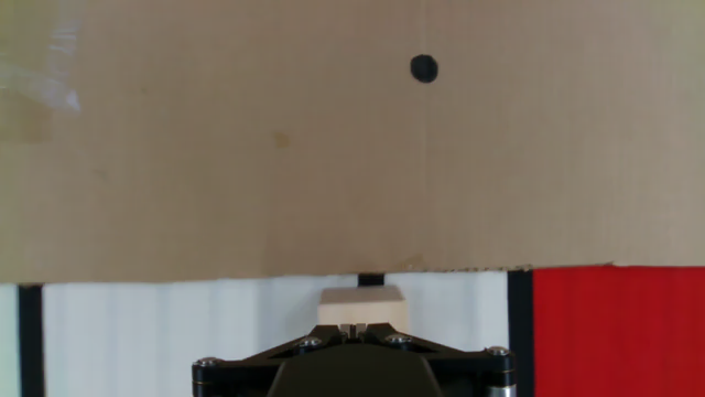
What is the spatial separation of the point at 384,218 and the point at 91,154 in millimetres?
231

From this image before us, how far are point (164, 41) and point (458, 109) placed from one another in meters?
0.233

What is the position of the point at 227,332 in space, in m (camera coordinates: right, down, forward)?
(-0.102, 0.100, 0.393)

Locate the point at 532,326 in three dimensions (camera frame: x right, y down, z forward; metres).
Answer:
(0.140, 0.097, 0.398)

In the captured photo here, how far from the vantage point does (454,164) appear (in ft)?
1.275

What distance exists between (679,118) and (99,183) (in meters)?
0.454

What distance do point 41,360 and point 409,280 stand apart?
0.970 feet

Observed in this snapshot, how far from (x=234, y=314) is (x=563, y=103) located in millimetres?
306

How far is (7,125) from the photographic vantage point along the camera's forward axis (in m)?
0.383

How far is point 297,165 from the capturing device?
15.22 inches

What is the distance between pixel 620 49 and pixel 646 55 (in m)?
0.021

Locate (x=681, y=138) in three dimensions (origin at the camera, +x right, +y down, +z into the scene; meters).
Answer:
(0.255, -0.053, 0.391)

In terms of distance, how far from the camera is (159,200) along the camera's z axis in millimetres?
386

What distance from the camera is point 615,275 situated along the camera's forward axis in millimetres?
397

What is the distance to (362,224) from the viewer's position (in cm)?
38.9

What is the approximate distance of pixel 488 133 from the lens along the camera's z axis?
15.28 inches

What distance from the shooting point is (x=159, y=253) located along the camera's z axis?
0.388 metres

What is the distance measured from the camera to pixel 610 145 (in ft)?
1.280
